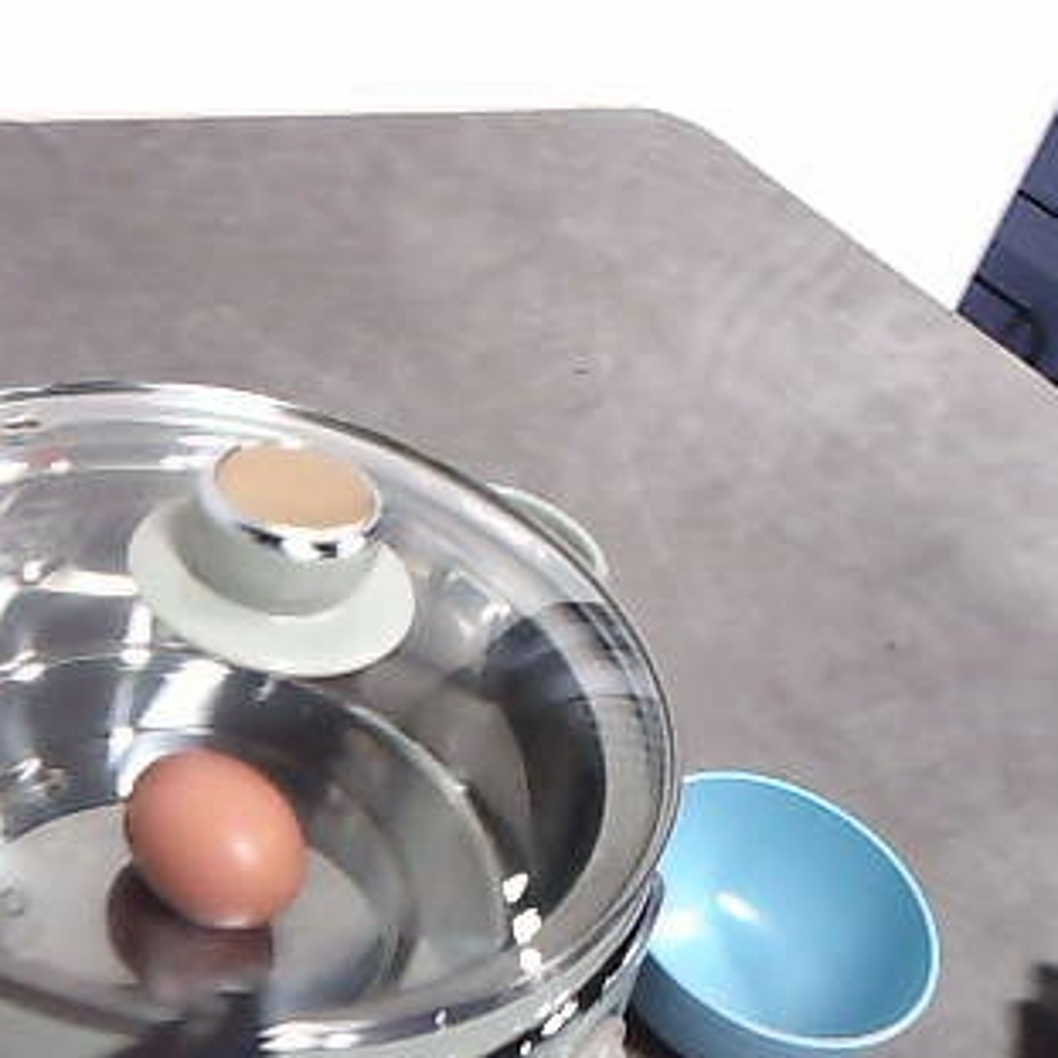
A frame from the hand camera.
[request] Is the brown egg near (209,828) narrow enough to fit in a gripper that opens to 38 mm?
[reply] no
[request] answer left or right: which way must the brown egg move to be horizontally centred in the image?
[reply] right
